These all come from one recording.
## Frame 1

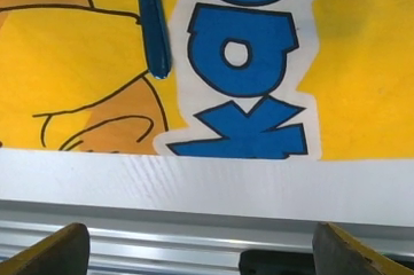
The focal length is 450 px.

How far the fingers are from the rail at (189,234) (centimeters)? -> 17.4 cm.
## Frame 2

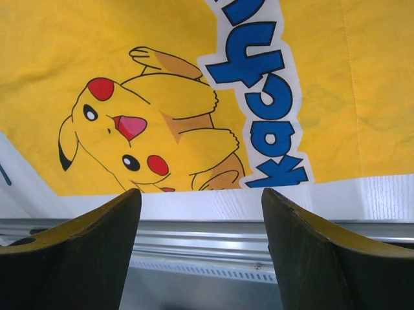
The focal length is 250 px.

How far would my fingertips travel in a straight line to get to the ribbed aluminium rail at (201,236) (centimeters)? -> 29.4 cm.
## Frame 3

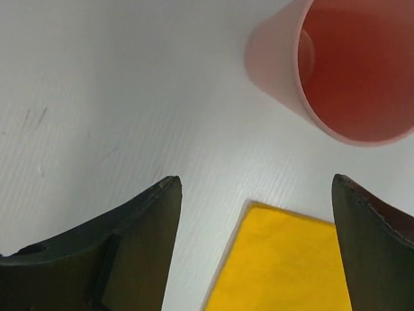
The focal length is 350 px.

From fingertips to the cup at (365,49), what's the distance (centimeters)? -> 12.5 cm.
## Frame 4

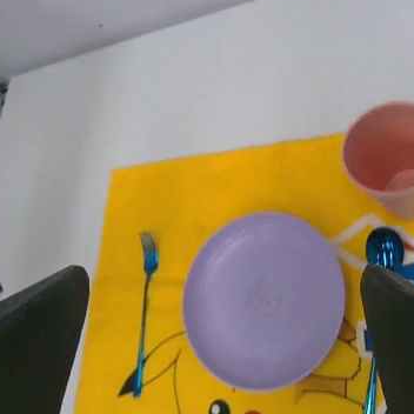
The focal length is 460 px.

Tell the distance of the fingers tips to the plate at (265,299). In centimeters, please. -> 39.3 cm.
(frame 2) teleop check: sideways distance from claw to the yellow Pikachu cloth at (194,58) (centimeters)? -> 0.8 cm left.
